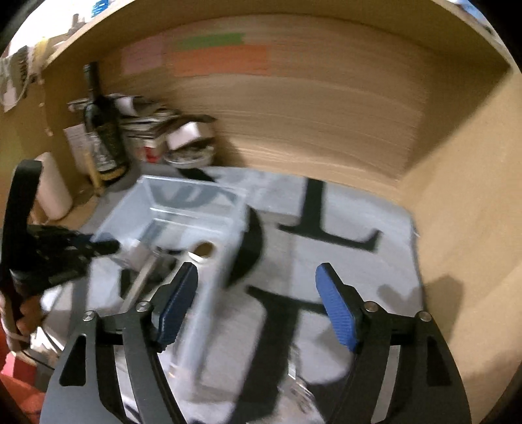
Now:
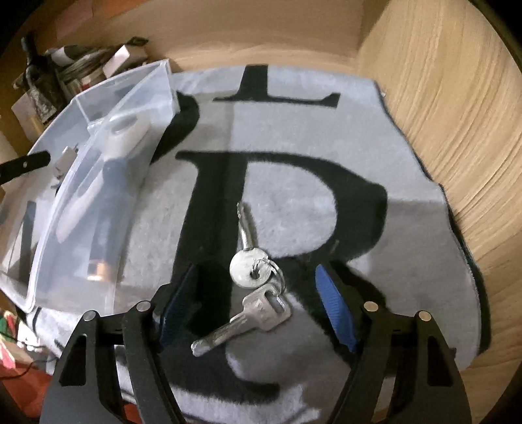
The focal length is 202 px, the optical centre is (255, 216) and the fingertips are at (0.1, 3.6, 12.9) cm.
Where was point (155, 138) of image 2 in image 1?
[229, 264]
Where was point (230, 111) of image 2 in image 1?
[291, 246]
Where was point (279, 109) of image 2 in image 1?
[331, 251]
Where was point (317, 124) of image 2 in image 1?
[359, 271]
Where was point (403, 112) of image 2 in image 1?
[428, 257]
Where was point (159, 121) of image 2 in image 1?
[232, 244]
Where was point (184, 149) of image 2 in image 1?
[253, 285]
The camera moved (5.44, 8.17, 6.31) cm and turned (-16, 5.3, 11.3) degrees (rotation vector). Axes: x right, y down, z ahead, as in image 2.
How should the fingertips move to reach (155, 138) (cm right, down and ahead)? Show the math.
Match in image 1: (229, 264)
Lens distortion: too large to triangulate
Estimated depth ≈ 18.5 cm
Right of the camera ≈ -10.7 cm
Down from the camera ≈ -8.3 cm
From the fingertips = (right, down, depth) - fingertips = (-10.7, -8.3, 18.5) - (0.1, 3.6, 12.9) = (-10.8, -11.9, 5.6) cm
Between the fingers? no
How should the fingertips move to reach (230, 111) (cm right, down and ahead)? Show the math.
Match in image 1: (291, 246)
Lens distortion: too large to triangulate
Estimated depth ≈ 21.6 cm
Right of the camera ≈ -3.0 cm
Down from the camera ≈ -12.6 cm
From the fingertips = (right, down, depth) - fingertips = (-3.0, -12.6, 21.6) - (0.1, 3.6, 12.9) = (-3.1, -16.2, 8.7) cm
Between the fingers? no
